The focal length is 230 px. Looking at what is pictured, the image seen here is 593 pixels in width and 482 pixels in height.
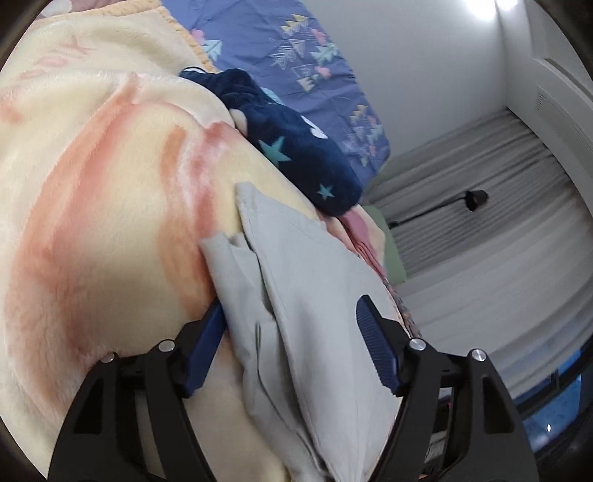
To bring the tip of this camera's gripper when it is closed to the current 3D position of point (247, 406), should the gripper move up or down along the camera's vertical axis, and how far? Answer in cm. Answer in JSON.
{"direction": "down", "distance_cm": 5.1}

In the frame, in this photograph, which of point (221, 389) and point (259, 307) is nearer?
point (221, 389)

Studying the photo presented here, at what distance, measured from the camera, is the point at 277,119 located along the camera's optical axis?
0.312 m

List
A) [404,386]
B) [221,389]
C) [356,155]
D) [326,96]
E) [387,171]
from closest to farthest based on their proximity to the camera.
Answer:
[404,386]
[221,389]
[326,96]
[356,155]
[387,171]

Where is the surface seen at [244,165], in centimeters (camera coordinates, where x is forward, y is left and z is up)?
(21.0, 5.0, 7.3)

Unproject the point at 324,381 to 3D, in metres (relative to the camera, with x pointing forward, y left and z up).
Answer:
(0.124, -0.018, -0.090)

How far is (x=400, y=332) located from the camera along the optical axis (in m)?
0.083

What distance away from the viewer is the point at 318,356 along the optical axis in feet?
0.439

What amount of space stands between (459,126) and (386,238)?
1204 millimetres

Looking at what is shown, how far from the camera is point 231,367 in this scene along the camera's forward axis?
10.1 cm

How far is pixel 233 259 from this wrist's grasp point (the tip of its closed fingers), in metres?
0.042

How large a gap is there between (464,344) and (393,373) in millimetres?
1324

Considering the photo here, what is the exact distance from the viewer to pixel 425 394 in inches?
1.89

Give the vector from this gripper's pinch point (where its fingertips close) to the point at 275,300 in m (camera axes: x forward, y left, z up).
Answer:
(0.001, 0.011, -0.001)

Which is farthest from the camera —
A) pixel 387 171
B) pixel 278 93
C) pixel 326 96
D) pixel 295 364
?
pixel 387 171

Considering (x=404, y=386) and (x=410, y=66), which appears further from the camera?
(x=410, y=66)

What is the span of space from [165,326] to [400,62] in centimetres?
148.7

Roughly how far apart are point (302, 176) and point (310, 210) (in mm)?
51

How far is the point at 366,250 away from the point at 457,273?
99.0cm

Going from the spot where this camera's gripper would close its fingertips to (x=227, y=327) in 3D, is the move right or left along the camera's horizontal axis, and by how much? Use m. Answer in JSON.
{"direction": "left", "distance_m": 0.036}

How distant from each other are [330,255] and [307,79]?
2.799 feet

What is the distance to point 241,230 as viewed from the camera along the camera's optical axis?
6.39 inches

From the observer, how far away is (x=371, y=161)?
1.242m

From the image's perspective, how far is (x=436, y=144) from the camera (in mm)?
1421

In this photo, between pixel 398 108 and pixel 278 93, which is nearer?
pixel 278 93

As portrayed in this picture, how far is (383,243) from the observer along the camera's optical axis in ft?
3.238

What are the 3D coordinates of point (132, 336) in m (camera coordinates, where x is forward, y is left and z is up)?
(0.067, 0.065, -0.038)
